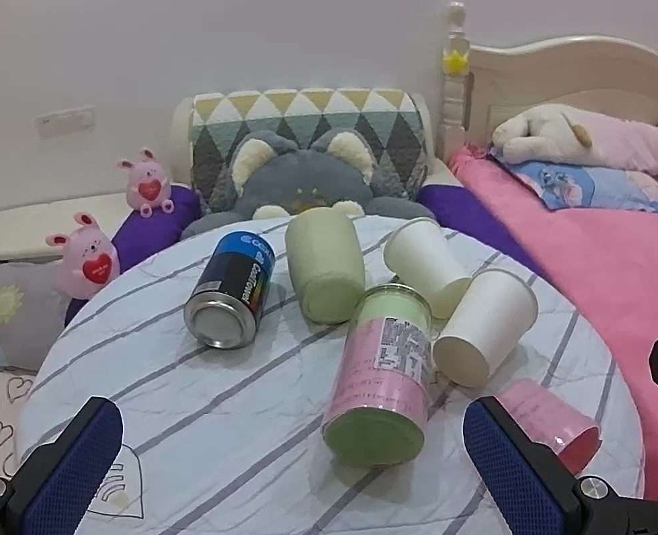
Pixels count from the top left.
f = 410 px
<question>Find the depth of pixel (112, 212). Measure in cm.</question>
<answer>The estimated depth of pixel (112, 212) from the camera is 119.0 cm.</answer>
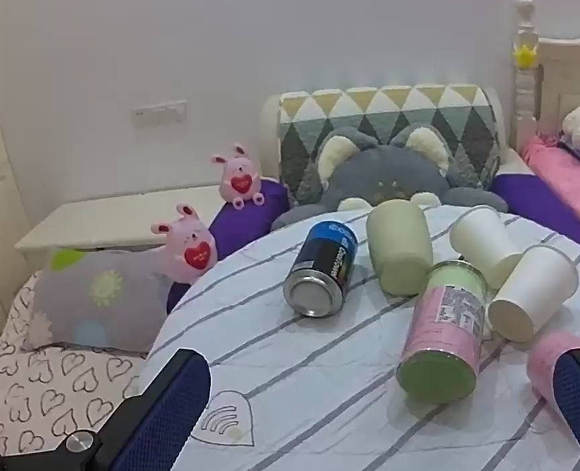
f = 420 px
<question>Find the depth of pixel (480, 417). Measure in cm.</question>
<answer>The estimated depth of pixel (480, 417) from the camera is 28.8 cm.</answer>
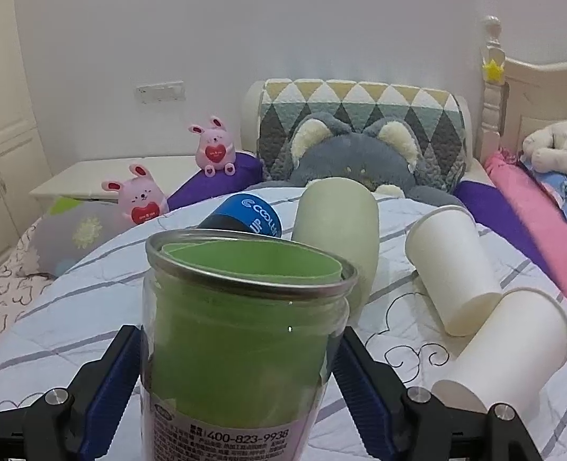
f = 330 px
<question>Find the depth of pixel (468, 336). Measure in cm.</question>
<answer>The estimated depth of pixel (468, 336) from the camera is 21.7 cm.</answer>
